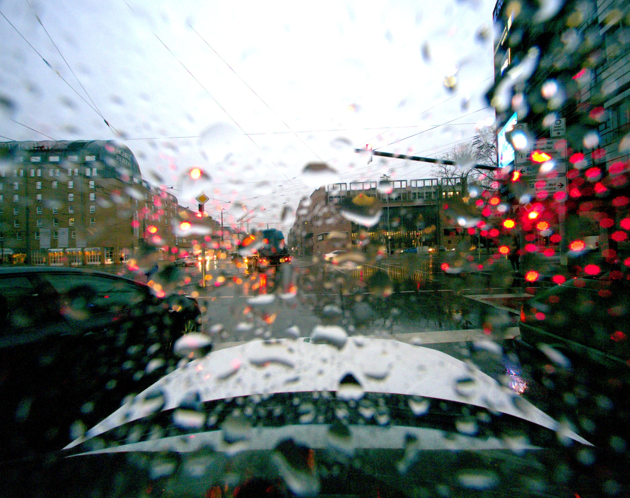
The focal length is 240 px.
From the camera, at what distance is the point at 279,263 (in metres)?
18.7

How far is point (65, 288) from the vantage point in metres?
2.07

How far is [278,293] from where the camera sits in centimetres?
1906

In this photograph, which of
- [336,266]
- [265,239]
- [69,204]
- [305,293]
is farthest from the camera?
[69,204]

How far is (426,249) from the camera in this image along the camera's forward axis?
43050 millimetres

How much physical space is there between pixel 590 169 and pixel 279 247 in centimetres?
1861

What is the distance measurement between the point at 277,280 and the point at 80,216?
60.4 m

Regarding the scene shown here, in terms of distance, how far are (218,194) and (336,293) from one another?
7045 mm

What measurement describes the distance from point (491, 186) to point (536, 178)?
1.86 meters

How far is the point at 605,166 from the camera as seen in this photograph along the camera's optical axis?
413 inches

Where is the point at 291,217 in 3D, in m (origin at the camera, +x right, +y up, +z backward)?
(-2.32, 2.41, -19.36)

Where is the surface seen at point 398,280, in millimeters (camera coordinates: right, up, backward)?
(13824, -5717, -40951)

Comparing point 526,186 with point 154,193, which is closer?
point 154,193

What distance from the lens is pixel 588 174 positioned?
10952 mm

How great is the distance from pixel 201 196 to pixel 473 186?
14.3 m

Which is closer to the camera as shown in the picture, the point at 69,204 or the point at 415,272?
the point at 415,272

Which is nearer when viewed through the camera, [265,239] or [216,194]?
[216,194]

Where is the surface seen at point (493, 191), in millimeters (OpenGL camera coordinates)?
(9572, 3064, -12935)

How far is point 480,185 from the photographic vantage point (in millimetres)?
13202

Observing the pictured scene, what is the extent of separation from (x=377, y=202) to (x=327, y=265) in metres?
43.3

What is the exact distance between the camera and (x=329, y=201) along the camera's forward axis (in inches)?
2682

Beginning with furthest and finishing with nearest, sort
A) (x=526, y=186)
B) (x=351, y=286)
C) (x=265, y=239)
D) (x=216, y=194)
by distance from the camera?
(x=265, y=239) > (x=526, y=186) > (x=216, y=194) > (x=351, y=286)

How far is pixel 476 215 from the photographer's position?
13403mm
